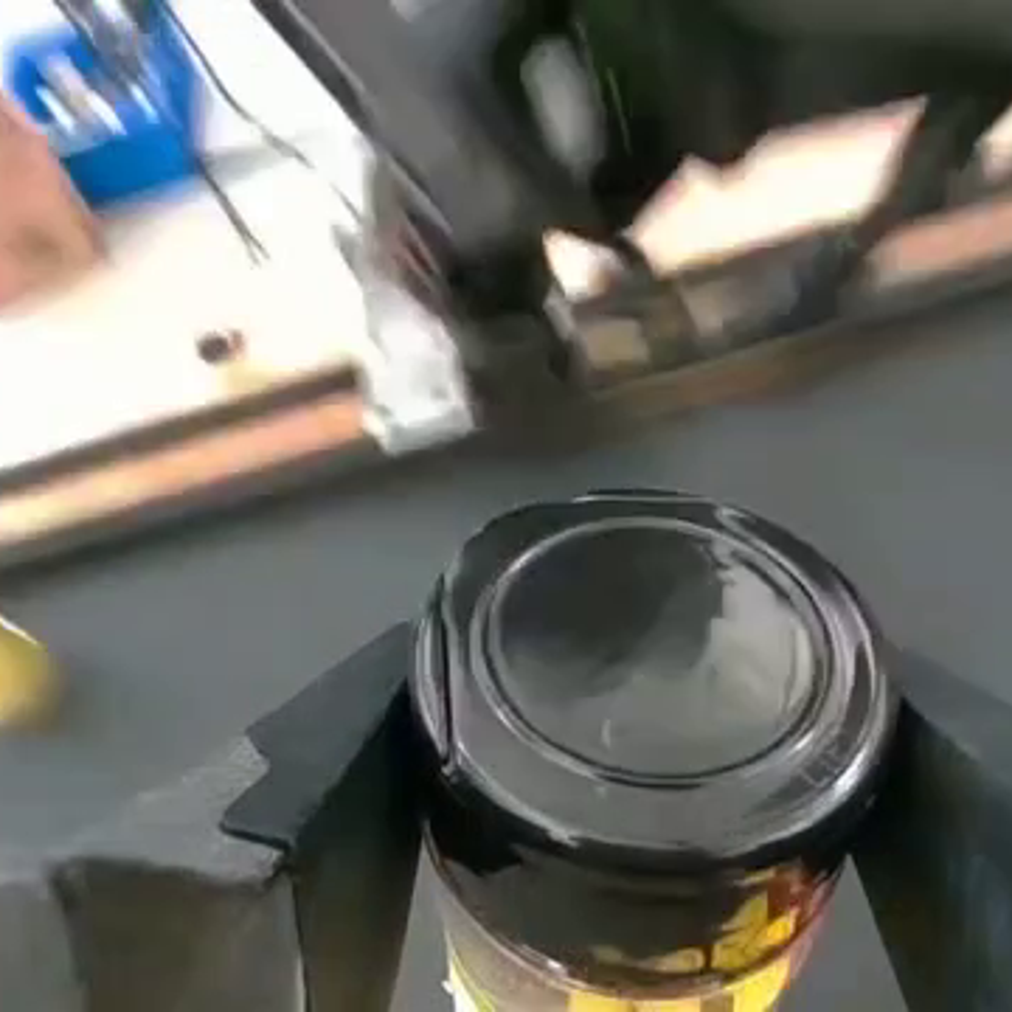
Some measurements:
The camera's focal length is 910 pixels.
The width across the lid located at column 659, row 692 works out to 4.3 centimetres.
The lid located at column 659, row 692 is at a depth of 8.4 centimetres.
